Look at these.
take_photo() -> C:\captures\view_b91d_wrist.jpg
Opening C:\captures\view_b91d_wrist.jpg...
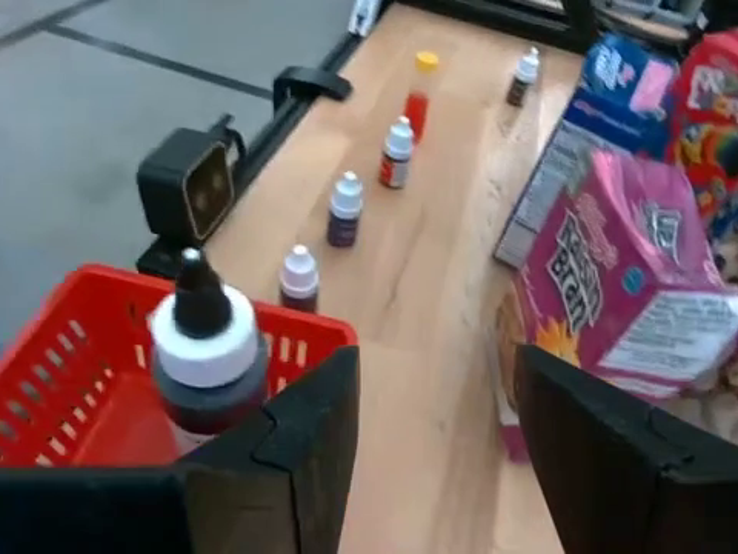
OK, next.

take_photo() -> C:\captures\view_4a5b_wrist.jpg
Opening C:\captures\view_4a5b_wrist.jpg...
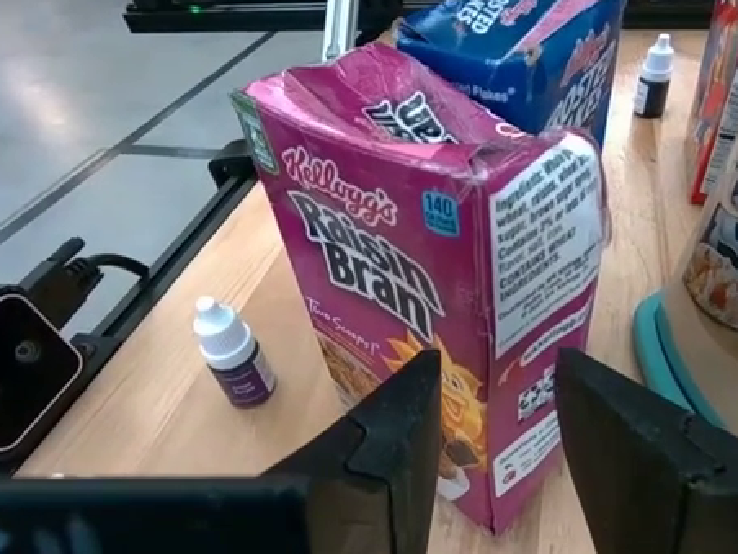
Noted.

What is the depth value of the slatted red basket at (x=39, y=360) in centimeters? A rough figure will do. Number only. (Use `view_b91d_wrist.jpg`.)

17

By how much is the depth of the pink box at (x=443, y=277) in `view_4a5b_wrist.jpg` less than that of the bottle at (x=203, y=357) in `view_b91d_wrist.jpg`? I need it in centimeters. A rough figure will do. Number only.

3

